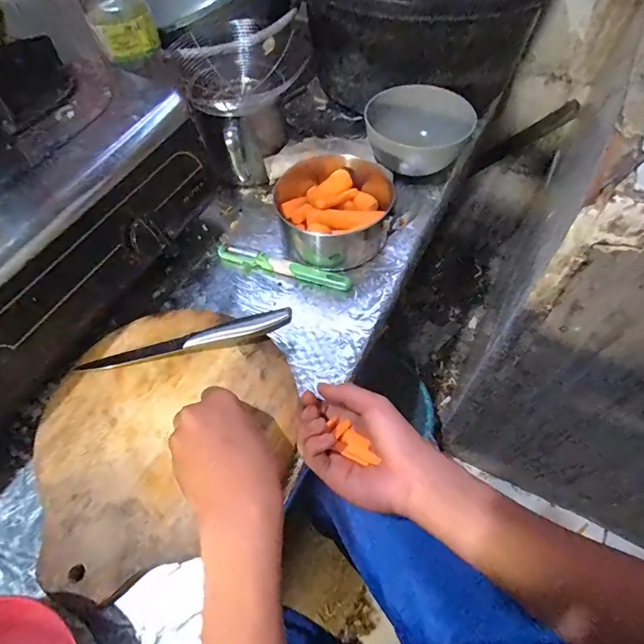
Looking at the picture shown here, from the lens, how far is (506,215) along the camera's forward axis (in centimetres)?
115.5

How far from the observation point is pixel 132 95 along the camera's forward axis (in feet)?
1.394

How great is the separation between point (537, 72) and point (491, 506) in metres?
0.912

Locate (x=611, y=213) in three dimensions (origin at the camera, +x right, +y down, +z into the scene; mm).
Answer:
(247, -93, 350)

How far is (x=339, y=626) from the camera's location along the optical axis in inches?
31.59

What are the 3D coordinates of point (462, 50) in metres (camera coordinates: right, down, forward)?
(0.190, -0.368, 0.556)

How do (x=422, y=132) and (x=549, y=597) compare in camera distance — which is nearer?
(x=549, y=597)

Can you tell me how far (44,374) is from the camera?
1.401 feet

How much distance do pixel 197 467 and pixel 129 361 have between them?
19.2 cm

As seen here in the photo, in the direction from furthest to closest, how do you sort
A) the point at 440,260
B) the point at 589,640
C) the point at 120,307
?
1. the point at 440,260
2. the point at 120,307
3. the point at 589,640

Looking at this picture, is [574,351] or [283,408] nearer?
[283,408]

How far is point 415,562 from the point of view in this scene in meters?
0.383

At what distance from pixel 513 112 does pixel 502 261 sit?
40.4 cm

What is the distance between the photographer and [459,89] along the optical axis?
60.1 cm

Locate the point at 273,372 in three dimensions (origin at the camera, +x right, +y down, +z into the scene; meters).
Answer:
(-0.049, 0.051, 0.415)

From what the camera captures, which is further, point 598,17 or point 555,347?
point 598,17

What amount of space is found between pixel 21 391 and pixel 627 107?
2.156ft

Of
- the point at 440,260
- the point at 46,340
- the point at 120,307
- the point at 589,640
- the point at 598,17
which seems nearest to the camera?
the point at 589,640

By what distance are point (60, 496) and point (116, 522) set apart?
56mm

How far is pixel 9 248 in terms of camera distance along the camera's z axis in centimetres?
32.1

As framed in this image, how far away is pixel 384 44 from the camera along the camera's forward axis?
1.857 feet

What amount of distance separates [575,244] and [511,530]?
0.865 feet

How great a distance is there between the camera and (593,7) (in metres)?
0.732
